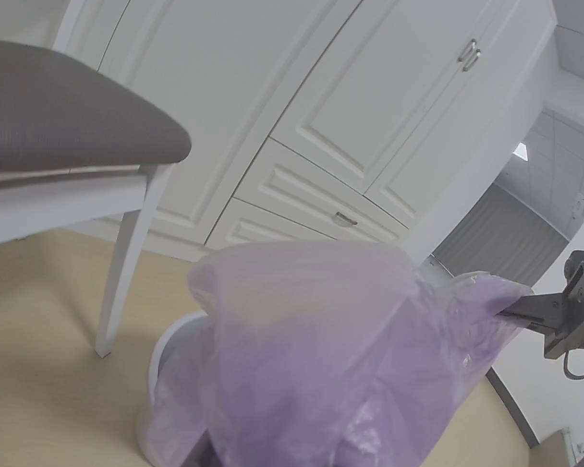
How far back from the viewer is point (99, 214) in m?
0.186

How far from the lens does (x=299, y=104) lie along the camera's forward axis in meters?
0.562

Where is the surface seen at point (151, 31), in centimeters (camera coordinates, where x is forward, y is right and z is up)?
(35.0, -25.2, 39.0)

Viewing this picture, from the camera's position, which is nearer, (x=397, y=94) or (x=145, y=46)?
(x=145, y=46)

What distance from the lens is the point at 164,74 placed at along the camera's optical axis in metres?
0.410

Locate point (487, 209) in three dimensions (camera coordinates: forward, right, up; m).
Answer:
(5.609, 5.100, 0.670)

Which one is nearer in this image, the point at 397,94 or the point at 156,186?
the point at 156,186

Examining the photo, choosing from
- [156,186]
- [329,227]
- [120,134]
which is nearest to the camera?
[120,134]

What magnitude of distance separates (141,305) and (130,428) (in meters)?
0.282

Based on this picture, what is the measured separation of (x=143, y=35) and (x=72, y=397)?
2.179 feet

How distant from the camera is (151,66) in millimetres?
390

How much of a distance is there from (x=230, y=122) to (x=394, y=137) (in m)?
0.496

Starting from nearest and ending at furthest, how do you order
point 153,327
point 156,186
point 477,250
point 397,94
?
point 156,186 < point 153,327 < point 397,94 < point 477,250

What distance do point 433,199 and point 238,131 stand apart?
85.9 cm

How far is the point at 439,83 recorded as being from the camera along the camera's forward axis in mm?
655

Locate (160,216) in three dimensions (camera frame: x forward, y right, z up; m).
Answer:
(0.601, -0.346, 0.049)

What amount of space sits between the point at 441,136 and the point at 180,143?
898 mm

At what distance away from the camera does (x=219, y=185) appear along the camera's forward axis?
612 millimetres

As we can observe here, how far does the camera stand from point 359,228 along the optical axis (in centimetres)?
91.9

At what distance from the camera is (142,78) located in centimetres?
39.7

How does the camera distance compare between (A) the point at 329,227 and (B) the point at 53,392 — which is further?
(A) the point at 329,227

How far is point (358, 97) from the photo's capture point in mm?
604

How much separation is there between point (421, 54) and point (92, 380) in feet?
3.538
